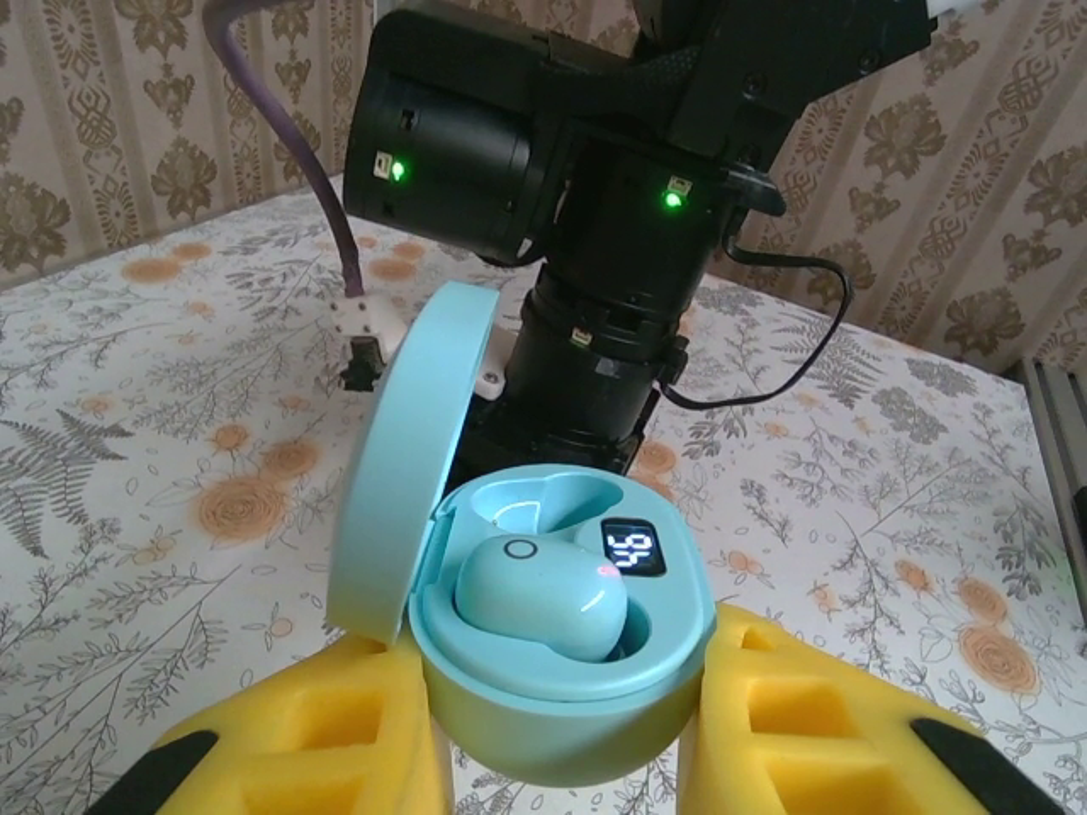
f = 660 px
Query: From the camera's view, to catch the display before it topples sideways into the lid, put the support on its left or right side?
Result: Left.
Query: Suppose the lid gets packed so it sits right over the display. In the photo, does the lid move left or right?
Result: Right.
